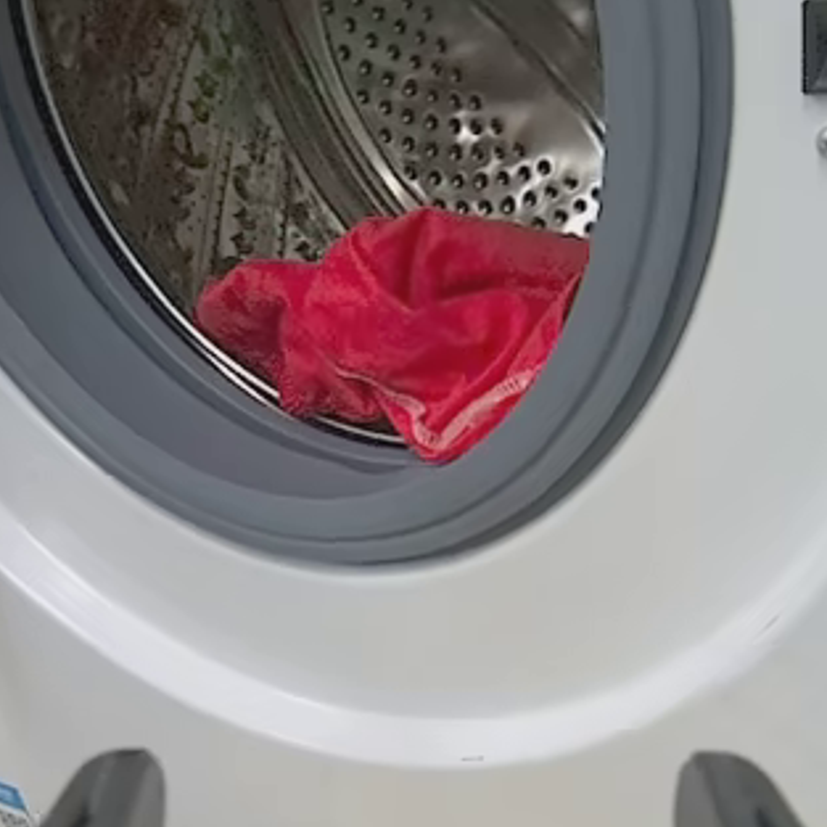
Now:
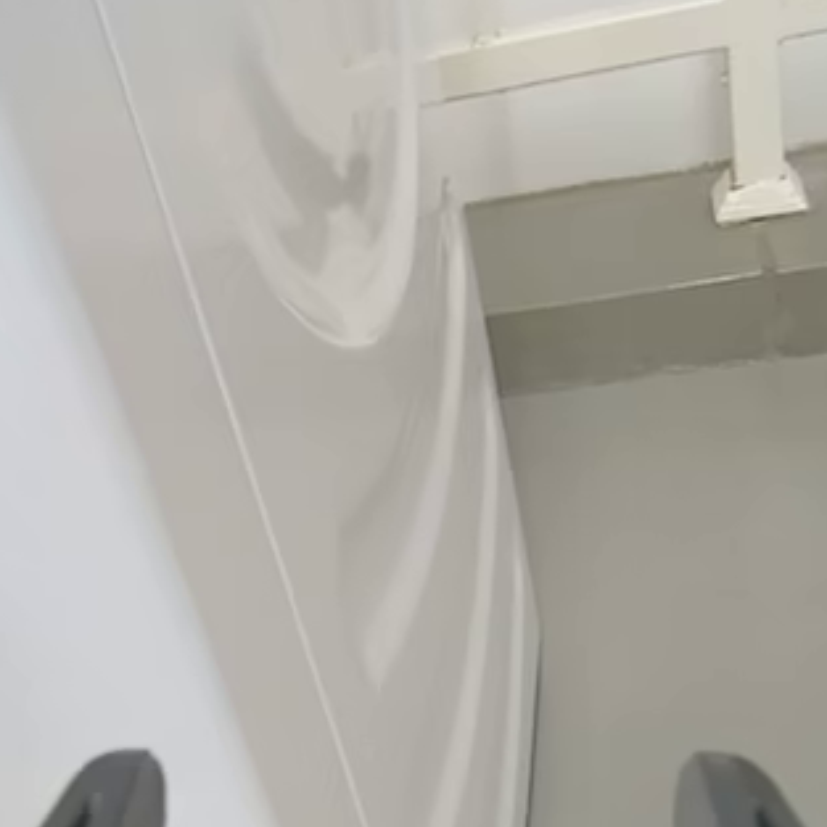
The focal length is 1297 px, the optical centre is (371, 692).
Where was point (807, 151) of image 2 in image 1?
out of view
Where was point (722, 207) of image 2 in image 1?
out of view
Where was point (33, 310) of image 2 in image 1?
out of view
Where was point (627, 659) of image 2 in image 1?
out of view
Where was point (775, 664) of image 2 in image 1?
out of view
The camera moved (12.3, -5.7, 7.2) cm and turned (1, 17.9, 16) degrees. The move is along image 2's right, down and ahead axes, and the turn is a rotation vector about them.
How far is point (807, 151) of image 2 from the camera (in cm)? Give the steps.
In image 1: out of view, so can't triangulate
Estimated depth ≈ 118.9 cm
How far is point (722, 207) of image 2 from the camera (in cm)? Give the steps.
In image 1: out of view, so can't triangulate
Estimated depth ≈ 111.2 cm
